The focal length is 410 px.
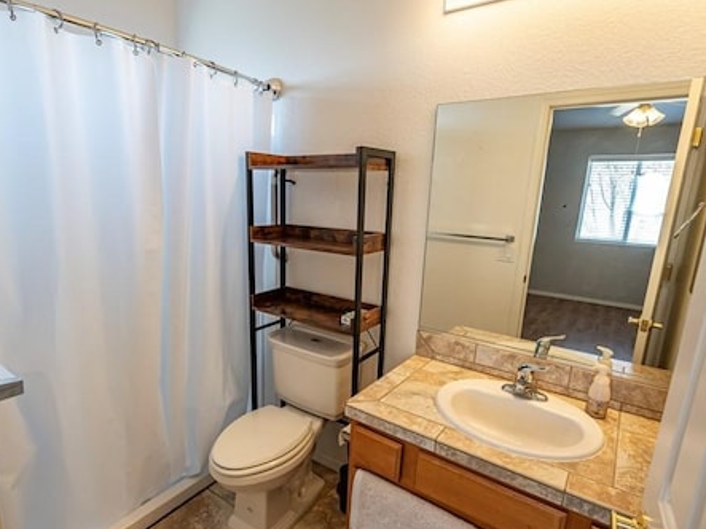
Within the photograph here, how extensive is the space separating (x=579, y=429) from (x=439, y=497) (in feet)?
1.53

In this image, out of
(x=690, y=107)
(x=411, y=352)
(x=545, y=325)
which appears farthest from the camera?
(x=411, y=352)

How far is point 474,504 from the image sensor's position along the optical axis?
109 cm

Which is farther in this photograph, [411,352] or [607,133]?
[411,352]

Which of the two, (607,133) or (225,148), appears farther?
(225,148)

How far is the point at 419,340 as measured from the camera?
1.72 metres

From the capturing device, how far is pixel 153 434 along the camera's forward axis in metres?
1.72

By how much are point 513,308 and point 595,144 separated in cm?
60

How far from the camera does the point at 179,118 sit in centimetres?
166

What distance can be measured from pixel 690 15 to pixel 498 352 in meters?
1.12

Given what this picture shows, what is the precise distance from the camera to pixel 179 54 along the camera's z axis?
5.31ft

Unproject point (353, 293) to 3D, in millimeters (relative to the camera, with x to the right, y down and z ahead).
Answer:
(-4, 143, 1913)

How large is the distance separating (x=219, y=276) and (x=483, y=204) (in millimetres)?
1182

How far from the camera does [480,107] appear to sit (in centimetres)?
152

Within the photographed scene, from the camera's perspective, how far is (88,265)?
1416mm

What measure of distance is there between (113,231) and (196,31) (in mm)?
1313

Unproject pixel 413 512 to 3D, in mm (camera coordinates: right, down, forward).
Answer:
(177, 736, 1187)

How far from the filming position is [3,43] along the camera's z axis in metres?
1.21

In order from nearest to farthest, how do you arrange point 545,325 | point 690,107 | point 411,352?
point 690,107
point 545,325
point 411,352

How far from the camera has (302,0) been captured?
6.01 feet

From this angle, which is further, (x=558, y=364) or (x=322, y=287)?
(x=322, y=287)

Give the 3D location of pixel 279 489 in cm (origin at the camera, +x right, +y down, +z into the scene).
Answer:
(-31, 96, 169)

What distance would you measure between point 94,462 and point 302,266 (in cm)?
119
